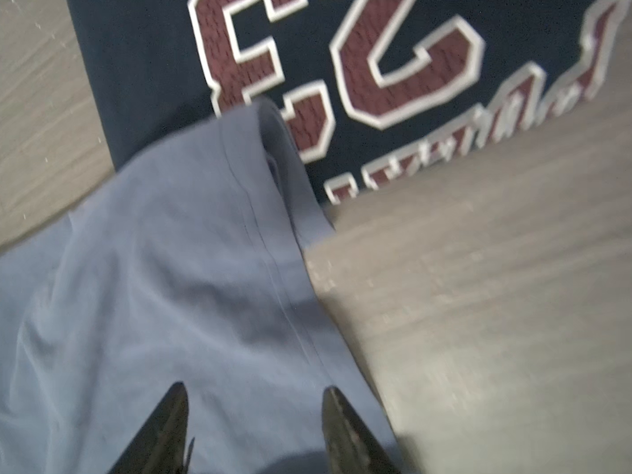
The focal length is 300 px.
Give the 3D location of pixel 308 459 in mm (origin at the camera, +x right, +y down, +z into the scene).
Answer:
(-6, 133, 198)

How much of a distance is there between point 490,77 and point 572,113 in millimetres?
45

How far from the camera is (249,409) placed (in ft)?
0.66

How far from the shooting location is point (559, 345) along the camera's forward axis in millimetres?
179

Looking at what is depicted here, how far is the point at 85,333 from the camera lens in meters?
0.21

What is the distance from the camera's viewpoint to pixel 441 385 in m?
0.19

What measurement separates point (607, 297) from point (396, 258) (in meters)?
0.10

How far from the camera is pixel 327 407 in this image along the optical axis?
91mm

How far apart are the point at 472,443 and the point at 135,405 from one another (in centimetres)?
22.3

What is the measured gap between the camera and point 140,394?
0.21 meters

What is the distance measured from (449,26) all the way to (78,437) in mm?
363

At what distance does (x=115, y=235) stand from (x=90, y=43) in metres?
0.13

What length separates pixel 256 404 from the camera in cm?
20.0

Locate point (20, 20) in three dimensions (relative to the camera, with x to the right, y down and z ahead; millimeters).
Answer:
(-238, -164, 199)

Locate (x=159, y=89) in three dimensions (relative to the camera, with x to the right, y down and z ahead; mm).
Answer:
(-102, -89, 177)

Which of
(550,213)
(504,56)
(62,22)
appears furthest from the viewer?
(62,22)

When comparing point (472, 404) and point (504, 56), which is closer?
point (504, 56)

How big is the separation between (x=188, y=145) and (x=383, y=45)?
0.11 meters

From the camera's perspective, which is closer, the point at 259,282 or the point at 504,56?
the point at 504,56

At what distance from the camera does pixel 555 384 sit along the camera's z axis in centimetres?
18.1

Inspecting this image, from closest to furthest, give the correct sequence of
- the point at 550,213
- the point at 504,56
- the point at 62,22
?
the point at 504,56 < the point at 550,213 < the point at 62,22

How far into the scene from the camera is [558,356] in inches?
7.07

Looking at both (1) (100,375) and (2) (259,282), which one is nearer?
(2) (259,282)
